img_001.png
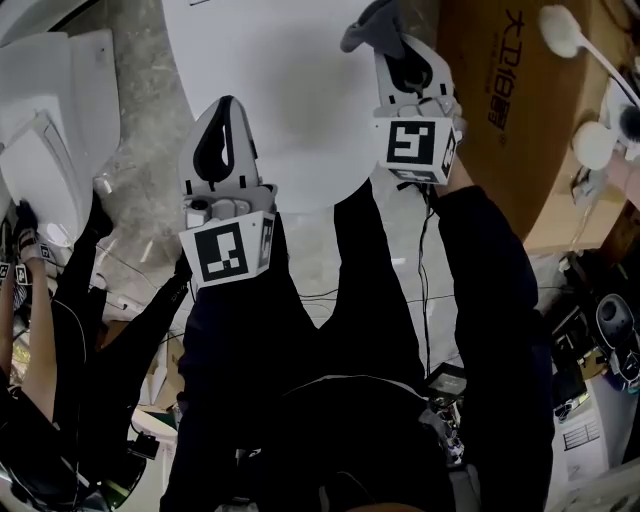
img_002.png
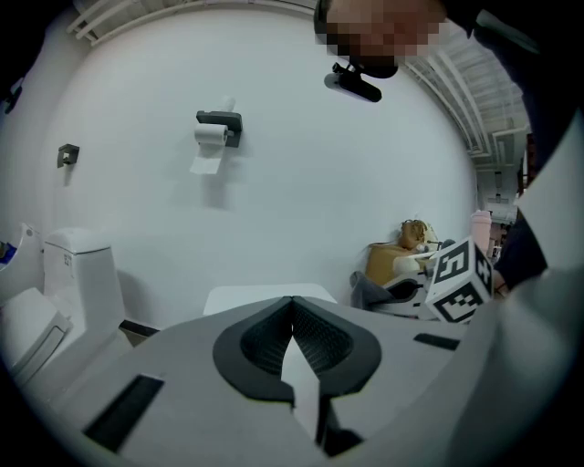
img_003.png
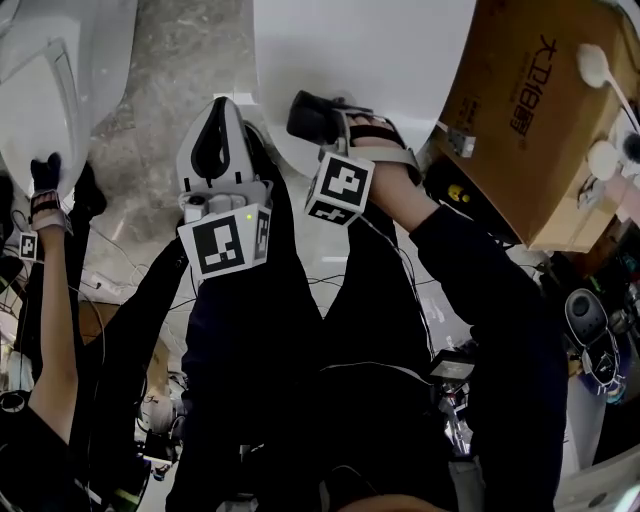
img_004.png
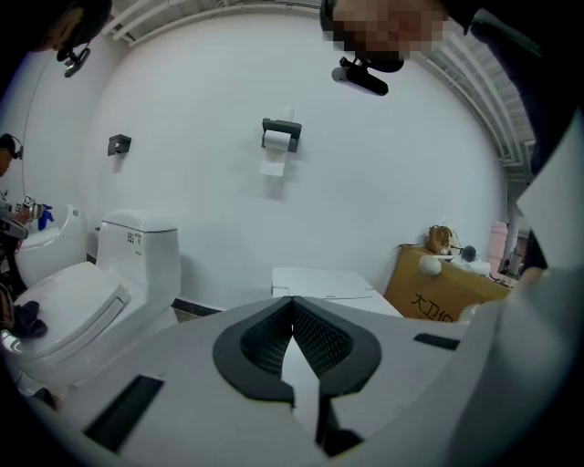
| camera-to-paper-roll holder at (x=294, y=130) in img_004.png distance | 51.8 cm |
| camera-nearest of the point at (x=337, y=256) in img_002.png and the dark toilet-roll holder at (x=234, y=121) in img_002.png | The dark toilet-roll holder at (x=234, y=121) in img_002.png |
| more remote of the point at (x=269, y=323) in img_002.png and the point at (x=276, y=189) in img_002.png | The point at (x=276, y=189) in img_002.png |
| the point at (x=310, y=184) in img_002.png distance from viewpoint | 57.1 cm |
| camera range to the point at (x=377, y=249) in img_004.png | 70.7 cm |
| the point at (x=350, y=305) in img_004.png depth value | 37.7 cm |
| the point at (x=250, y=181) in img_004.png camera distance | 60.5 cm |
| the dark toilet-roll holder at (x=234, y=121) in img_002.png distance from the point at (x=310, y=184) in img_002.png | 39.1 cm |
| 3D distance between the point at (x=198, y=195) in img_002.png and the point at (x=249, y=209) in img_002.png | 21.1 cm |
